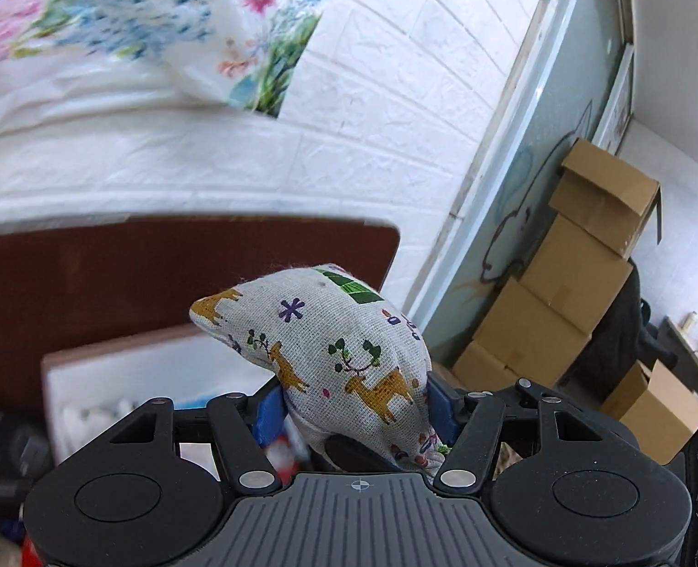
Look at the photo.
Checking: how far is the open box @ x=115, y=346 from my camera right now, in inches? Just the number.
10.2

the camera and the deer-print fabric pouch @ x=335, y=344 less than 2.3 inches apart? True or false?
false

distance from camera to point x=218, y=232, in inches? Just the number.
11.6

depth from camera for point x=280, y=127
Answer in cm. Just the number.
31.4

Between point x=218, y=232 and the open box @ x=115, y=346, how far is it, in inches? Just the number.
5.8

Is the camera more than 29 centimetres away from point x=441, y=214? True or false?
true

